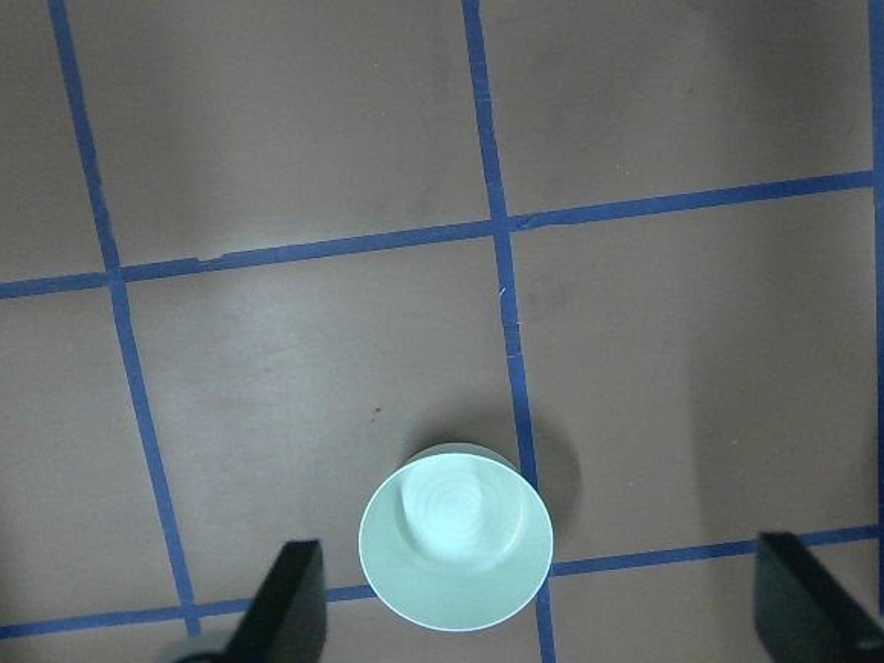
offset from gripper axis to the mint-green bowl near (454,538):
Left: 32 mm / down: 139 mm.
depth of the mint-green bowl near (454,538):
477 mm.
